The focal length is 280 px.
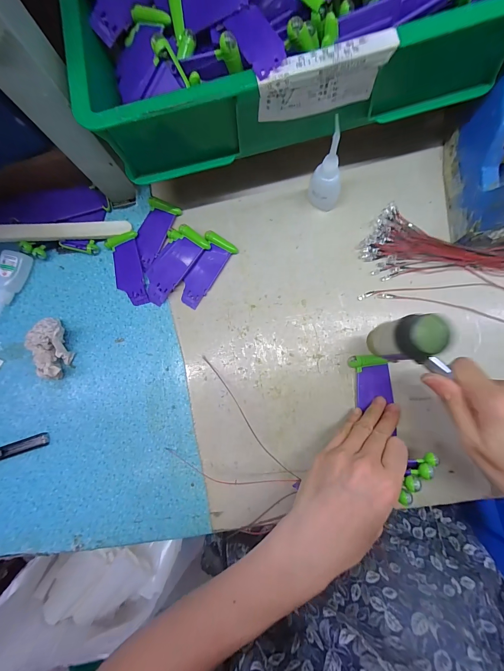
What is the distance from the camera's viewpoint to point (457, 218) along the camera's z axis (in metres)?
0.305

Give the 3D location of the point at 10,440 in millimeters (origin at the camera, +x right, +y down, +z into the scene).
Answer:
(-287, 125, 336)

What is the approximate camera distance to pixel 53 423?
0.336m

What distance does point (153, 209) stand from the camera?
0.351 metres

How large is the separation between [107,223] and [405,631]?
49.9cm

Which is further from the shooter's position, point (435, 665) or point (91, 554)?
point (91, 554)

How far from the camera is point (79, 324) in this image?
34.9cm

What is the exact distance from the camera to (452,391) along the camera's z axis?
0.223 m

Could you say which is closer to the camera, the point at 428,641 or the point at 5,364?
the point at 428,641

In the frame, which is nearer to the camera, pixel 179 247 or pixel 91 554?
pixel 179 247

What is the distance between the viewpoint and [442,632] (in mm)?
223

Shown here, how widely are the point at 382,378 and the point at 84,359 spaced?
1.129ft

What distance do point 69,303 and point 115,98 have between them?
22.7cm

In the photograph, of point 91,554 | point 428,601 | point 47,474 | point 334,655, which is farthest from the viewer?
point 91,554

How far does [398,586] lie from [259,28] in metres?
0.483

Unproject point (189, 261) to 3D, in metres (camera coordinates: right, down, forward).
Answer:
(-0.075, -0.088, 0.335)

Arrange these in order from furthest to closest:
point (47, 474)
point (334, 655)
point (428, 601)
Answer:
point (47, 474)
point (428, 601)
point (334, 655)

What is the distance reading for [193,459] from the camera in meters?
0.314

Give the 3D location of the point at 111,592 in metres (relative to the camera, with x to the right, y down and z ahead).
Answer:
(-0.263, 0.481, 0.528)

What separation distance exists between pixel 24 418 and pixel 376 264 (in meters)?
0.453

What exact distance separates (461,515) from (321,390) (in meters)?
0.287

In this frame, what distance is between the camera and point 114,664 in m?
0.234

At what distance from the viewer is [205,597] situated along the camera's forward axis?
0.752 feet
